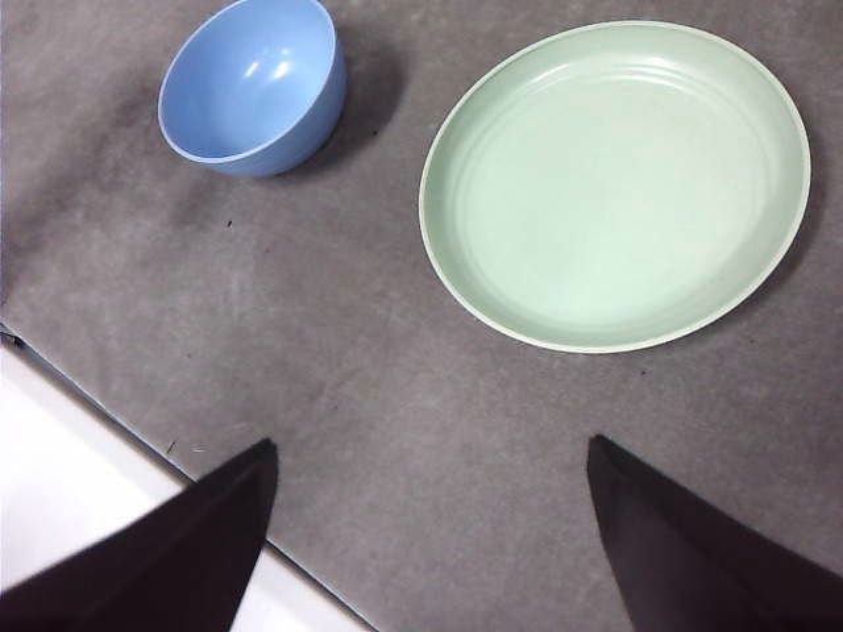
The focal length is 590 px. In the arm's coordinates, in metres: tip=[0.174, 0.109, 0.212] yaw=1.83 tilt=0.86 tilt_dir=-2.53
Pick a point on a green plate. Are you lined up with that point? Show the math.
Green plate: at (615, 181)
Going straight down, the gripper lands at: (574, 529)
Gap right in the image ≈ 0.040 m
Gap up in the image ≈ 0.186 m
Image right, in the arm's axes = (cos(yaw), sin(yaw)) = (cos(1.83), sin(1.83)) = (-0.256, 0.967)
Image up, in the arm's axes = (-sin(yaw), cos(yaw)) = (-0.967, -0.256)
Move = gap right × image right + gap up × image up = 0.040 × (-0.256, 0.967) + 0.186 × (-0.967, -0.256) = (-0.190, -0.009) m
Target = tip + move = (0.174, 0.109) + (-0.190, -0.009) = (-0.016, 0.100) m
Distance to move = √((-0.190)² + (-0.009)²) = 0.190 m
Lined up (within 0.02 m)? 0.190 ≥ 0.02, so no
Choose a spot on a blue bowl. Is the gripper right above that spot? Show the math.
Blue bowl: at (253, 88)
Going straight down, the gripper lands at: (574, 529)
Gap right in the image ≈ -0.209 m
Gap up in the image ≈ 0.316 m
Image right, in the arm's axes = (cos(yaw), sin(yaw)) = (cos(1.83), sin(1.83)) = (-0.256, 0.967)
Image up, in the arm's axes = (-sin(yaw), cos(yaw)) = (-0.967, -0.256)
Move = gap right × image right + gap up × image up = -0.209 × (-0.256, 0.967) + 0.316 × (-0.967, -0.256) = (-0.252, -0.283) m
Target = tip + move = (0.174, 0.109) + (-0.252, -0.283) = (-0.078, -0.174) m
Distance to move = √((-0.252)² + (-0.283)²) = 0.379 m
Lined up (within 0.02 m)? 0.379 ≥ 0.02, so no
